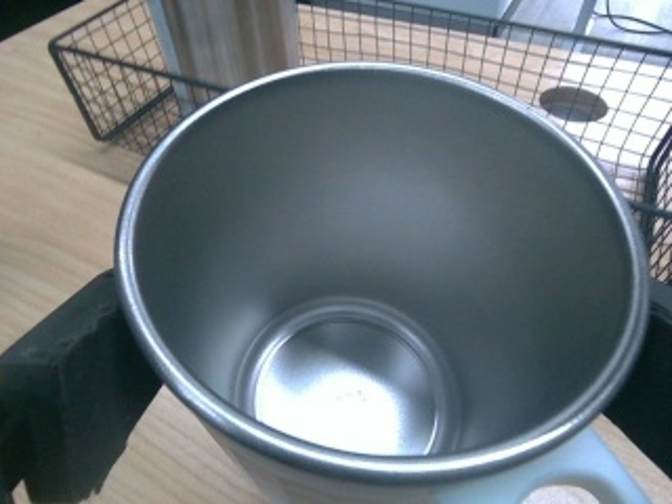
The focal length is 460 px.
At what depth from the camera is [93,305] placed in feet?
0.224

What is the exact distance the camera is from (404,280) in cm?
12.3

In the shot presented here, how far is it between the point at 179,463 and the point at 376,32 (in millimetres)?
412

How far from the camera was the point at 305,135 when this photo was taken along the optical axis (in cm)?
9.9

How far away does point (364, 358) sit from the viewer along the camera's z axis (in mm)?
125

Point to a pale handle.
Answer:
[576,477]

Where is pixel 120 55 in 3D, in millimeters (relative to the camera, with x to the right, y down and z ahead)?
(-212, -194, 443)

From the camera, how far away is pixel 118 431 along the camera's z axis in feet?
0.239

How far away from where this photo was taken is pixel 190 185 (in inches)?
3.34

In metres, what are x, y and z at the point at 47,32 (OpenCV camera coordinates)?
(-0.316, -0.240, 0.489)

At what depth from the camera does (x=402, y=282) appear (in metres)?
0.124

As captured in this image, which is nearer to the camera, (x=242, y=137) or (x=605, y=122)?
(x=242, y=137)

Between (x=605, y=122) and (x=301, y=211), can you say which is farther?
(x=605, y=122)

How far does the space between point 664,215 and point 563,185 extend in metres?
0.119

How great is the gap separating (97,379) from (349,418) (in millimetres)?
64

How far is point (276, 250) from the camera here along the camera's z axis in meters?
0.112

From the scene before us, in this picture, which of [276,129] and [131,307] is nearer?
[131,307]

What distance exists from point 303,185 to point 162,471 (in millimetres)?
157
